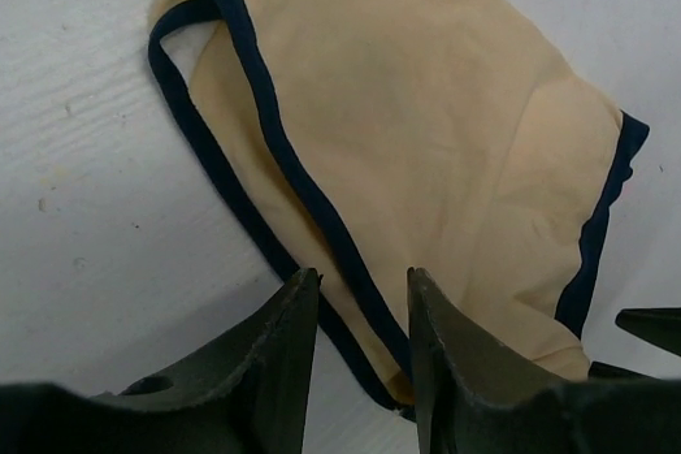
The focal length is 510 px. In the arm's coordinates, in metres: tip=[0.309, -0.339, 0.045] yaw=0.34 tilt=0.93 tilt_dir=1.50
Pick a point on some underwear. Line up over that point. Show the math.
Underwear: pixel (410, 108)
Going straight down, the gripper lands at: (327, 260)
Gap right in the image: about 0.035 m
Gap up in the image: about 0.054 m
Image right, in the arm's axes = (cos(yaw), sin(yaw)) = (cos(0.34), sin(0.34)) = (0.943, 0.333)
Image up, in the arm's axes = (-sin(yaw), cos(yaw)) = (-0.333, 0.943)
Move = gap right * image right + gap up * image up = 0.035 * (0.943, 0.333) + 0.054 * (-0.333, 0.943) = (0.015, 0.063) m
New position = tip + move = (0.309, -0.339) + (0.015, 0.063) = (0.324, -0.276) m
Length of the move = sqrt(0.015^2 + 0.063^2) = 0.065 m
Already lined up (within 0.02 m)? 0.065 >= 0.02, so no
